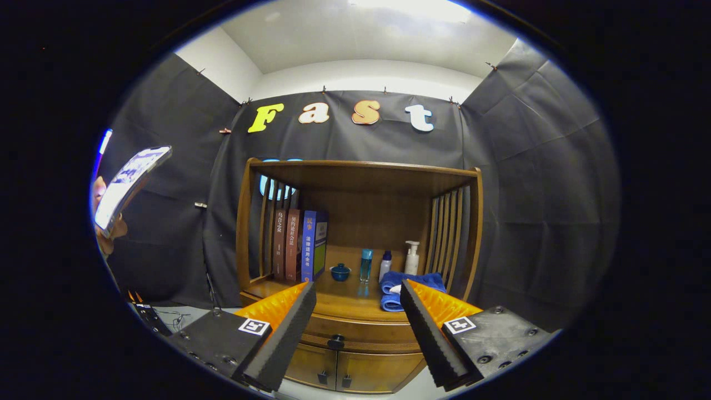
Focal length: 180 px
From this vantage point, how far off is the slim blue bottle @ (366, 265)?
Approx. 56.8 centimetres
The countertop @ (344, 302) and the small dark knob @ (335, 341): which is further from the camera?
The countertop
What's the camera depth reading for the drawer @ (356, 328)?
Approx. 30.2 centimetres
